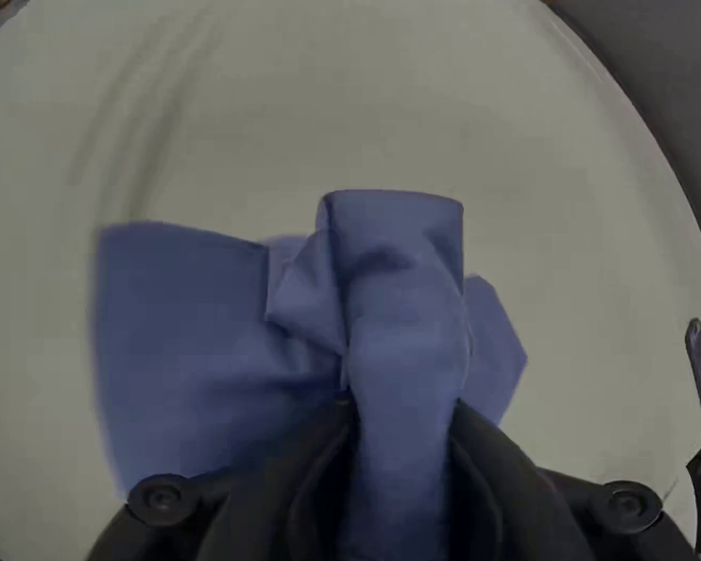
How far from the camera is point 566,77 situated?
32.2 cm

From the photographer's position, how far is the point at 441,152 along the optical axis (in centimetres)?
21.3

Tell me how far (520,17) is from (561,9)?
23.38 inches

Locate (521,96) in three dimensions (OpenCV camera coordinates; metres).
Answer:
(0.191, -0.213, 0.264)

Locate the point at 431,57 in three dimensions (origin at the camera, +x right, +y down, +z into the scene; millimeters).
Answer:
(79, -239, 255)

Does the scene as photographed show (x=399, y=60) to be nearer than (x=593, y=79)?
Yes

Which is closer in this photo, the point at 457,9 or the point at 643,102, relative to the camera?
the point at 457,9

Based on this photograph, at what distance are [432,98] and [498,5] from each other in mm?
484

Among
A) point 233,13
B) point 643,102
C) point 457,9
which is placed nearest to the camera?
point 233,13

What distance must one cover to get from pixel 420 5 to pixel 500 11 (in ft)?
0.791

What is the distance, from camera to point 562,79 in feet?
1.030

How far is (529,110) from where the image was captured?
256 mm

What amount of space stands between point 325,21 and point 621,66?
33.26 inches

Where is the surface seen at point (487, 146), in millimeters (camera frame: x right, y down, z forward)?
(117, -116, 225)

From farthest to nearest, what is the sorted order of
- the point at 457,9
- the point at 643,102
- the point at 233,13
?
the point at 643,102, the point at 457,9, the point at 233,13

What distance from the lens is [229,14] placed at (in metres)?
0.233

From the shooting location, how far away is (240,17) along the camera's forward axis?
0.235 meters

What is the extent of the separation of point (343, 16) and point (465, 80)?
0.163 meters

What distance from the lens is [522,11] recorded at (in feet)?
1.362

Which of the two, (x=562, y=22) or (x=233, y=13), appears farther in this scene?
(x=562, y=22)

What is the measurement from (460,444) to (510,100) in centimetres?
33.6

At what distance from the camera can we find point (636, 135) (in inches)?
12.93

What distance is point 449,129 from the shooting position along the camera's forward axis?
0.223 meters
